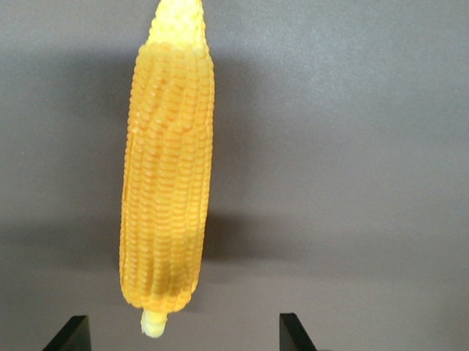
Query: What's the horizontal offset of the corn at pixel column 168, row 150 from the tool tip in this view?
Result: 8 millimetres to the left
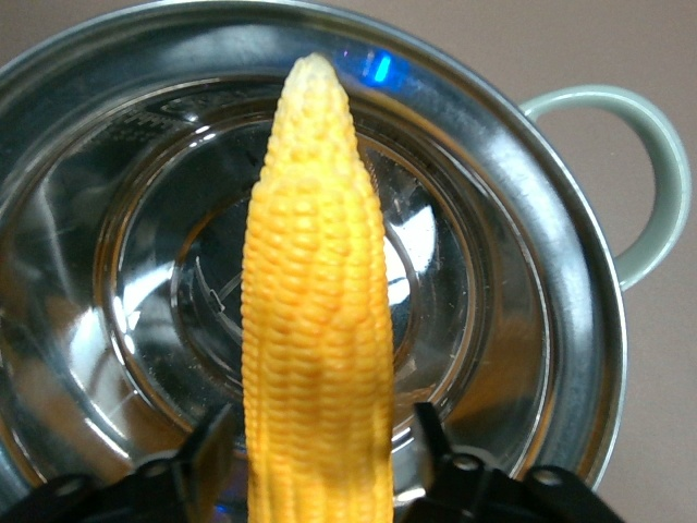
Query: What's the horizontal offset of the pot loop handle at pixel column 645, row 119 from the tool tip in this view?
Result: 101 millimetres to the right
